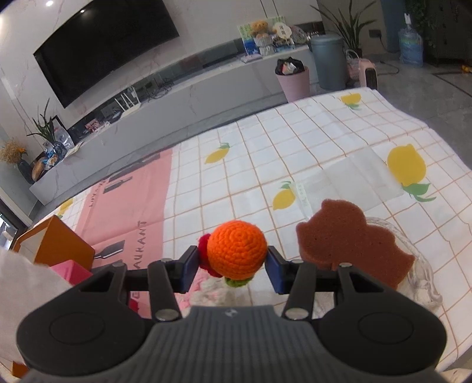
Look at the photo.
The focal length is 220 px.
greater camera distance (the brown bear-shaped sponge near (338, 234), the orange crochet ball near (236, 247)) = The brown bear-shaped sponge
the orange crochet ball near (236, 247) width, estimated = 3.5 centimetres
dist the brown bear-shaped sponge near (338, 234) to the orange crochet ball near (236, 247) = 12.1 centimetres
